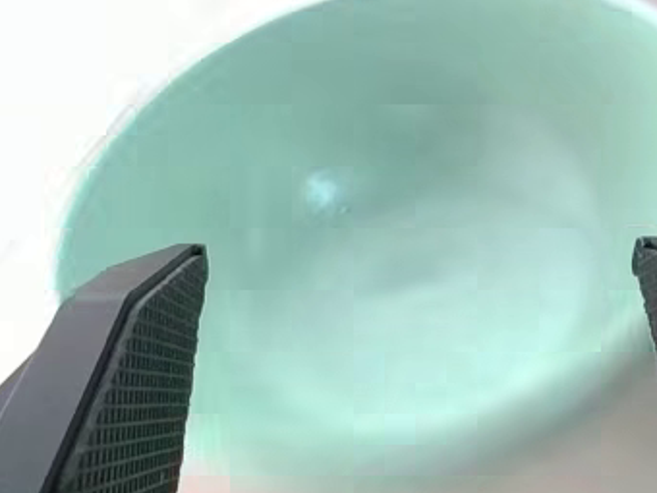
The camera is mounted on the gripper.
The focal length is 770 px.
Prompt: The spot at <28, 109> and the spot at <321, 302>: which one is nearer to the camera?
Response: The spot at <321, 302>

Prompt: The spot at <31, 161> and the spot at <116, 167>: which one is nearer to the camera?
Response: The spot at <116, 167>

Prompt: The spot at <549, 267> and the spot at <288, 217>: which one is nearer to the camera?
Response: The spot at <549, 267>

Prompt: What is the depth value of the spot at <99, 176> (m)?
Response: 0.178 m

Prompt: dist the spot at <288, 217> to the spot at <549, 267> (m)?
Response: 0.068 m

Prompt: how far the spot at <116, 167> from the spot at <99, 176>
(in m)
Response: 0.005 m

